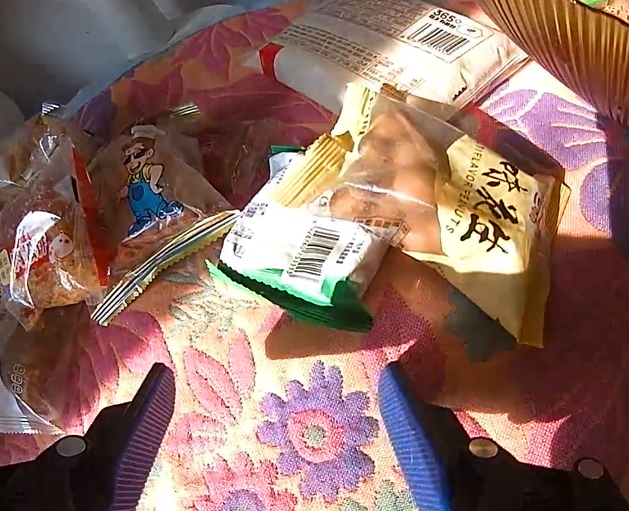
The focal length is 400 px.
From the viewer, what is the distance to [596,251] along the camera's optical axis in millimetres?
119

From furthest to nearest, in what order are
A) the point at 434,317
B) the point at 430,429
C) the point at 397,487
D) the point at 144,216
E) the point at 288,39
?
1. the point at 288,39
2. the point at 144,216
3. the point at 434,317
4. the point at 397,487
5. the point at 430,429

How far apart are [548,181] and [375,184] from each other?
72 millimetres

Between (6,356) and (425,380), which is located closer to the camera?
(425,380)

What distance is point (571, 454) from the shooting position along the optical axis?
0.09m

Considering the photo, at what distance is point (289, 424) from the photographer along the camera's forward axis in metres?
0.13

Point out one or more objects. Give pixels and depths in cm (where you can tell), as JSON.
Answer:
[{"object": "ribbed brown bowl", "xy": [613, 63]}, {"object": "yellow peanut bag", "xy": [479, 218], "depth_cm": 10.9}]

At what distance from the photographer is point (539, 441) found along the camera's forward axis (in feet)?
0.33

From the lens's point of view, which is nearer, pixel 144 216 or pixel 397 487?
pixel 397 487

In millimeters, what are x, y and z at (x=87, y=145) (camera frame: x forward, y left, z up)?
(182, 119, 60)

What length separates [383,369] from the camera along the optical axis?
0.383 feet

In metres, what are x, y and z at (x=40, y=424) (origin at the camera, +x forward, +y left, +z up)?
(0.149, 0.134, -0.084)

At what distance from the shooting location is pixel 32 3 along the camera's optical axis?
0.886 ft

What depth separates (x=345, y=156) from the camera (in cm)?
13.3

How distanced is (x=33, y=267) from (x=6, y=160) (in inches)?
3.32

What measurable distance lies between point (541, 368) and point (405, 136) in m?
0.09

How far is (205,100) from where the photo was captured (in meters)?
0.23

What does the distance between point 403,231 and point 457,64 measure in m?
0.10
